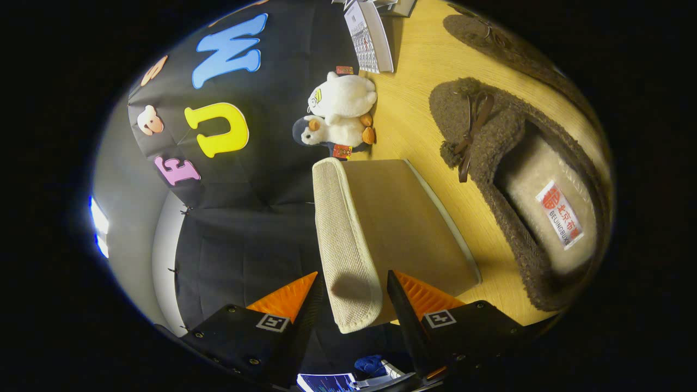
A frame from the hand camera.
[request] Depth comparison between the brown fuzzy shoe seen at (490, 163) and the penguin seen at (326, 133): which is farther? Return JSON.
[reply] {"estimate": "penguin"}
[request] I need to know which of the surface at (475, 210) and the wooden table seen at (414, 109) is farther from the camera. Return JSON.
[reply] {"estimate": "wooden table seen at (414, 109)"}
[request] how far is the beige storage box seen at (403, 218) from the wooden table seen at (414, 109) in real life
I need it in cm. Return JSON.
[reply] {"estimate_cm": 22.0}
[request] the depth at the surface at (441, 189), in cm? Return JSON.
[reply] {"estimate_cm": 24.6}
[request] Range to the beige storage box seen at (403, 218), in cm? Return JSON.
[reply] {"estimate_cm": 20.7}
[request] How far is the surface at (343, 190) from where the picture was taken, in cm? Return JSON.
[reply] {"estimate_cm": 20.1}
